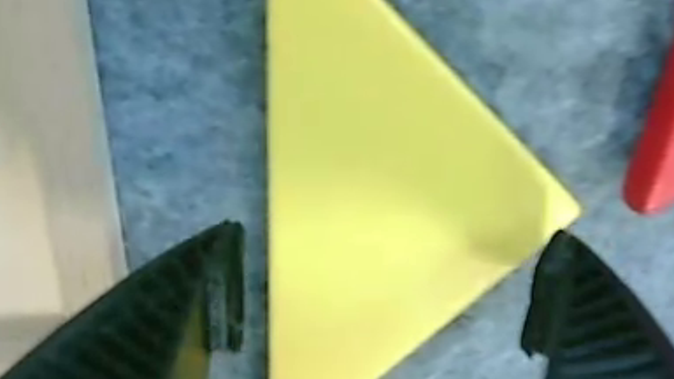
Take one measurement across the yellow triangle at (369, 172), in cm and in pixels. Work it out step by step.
Physical size ≈ 4.4 cm
Edge pixels: (269, 173), (548, 172)
Size in pixels = √((548 − 269)² + (173 − 172)²) = 279 px
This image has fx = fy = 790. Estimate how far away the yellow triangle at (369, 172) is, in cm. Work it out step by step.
Depth = focal length × physical size / size in pixels = 790 × 4.4 / 279 = 12.5 cm
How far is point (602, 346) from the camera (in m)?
0.10
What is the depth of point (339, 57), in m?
0.12
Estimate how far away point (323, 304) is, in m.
0.13
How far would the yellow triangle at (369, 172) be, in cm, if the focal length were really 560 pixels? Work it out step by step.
Depth = focal length × physical size / size in pixels = 560 × 4.4 / 279 = 8.8 cm
